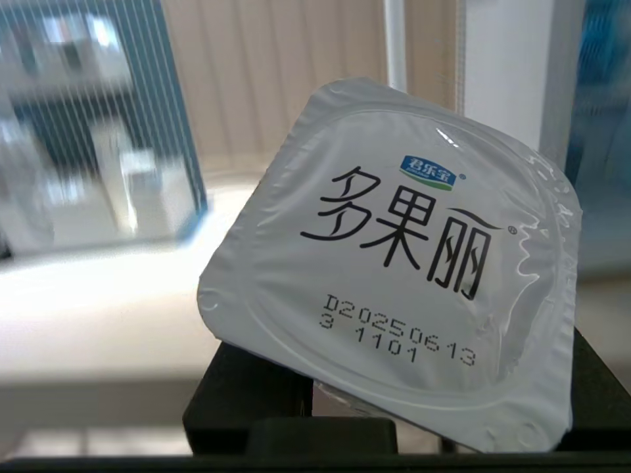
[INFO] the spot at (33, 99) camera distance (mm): 707
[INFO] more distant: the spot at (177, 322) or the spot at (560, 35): spot at (177, 322)
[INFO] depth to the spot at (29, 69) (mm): 676
